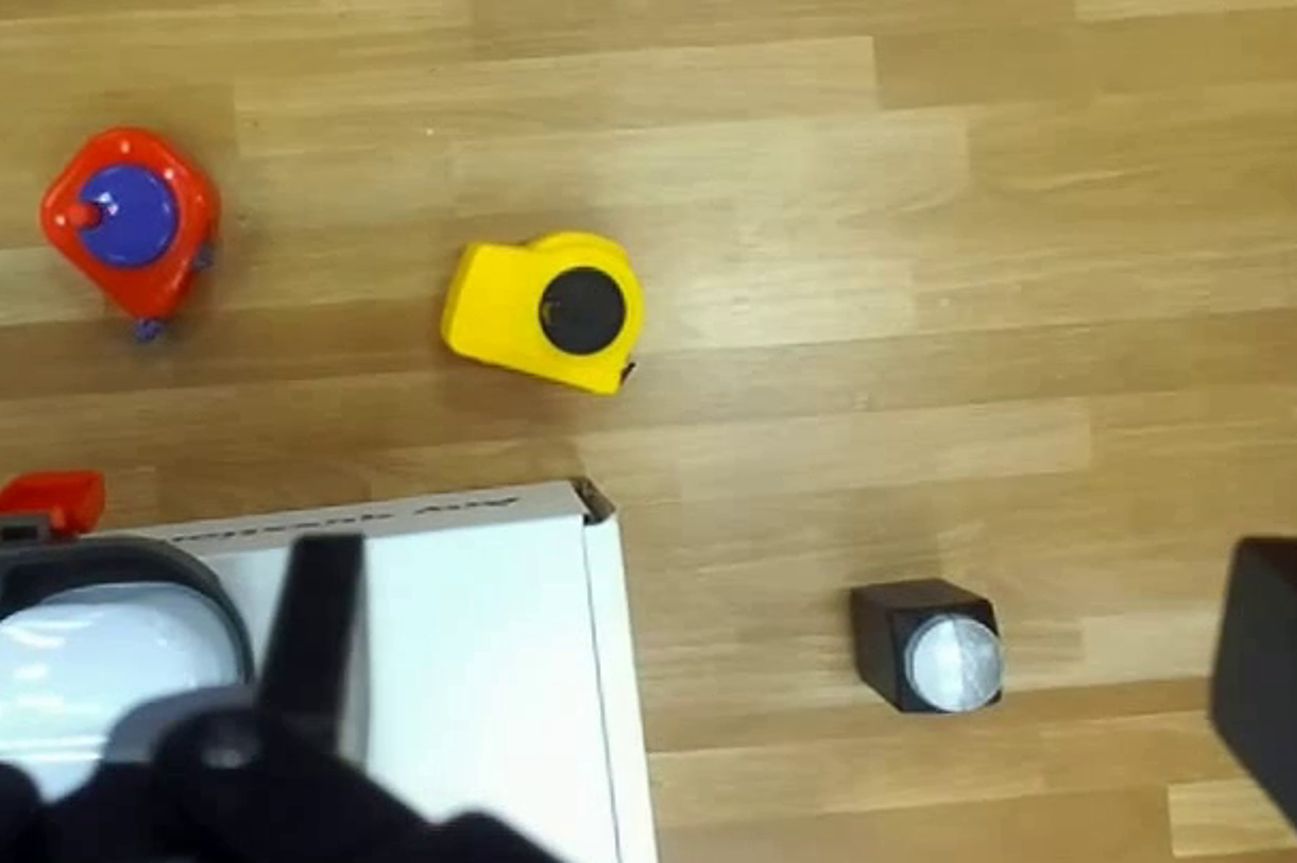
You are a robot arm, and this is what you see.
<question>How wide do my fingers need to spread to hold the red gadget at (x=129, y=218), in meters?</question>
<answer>To fit around the red gadget at (x=129, y=218), the fingers should spread 0.057 m.</answer>
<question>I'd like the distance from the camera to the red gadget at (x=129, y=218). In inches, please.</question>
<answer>From where the picture was taken, the red gadget at (x=129, y=218) is about 20.6 in away.</answer>
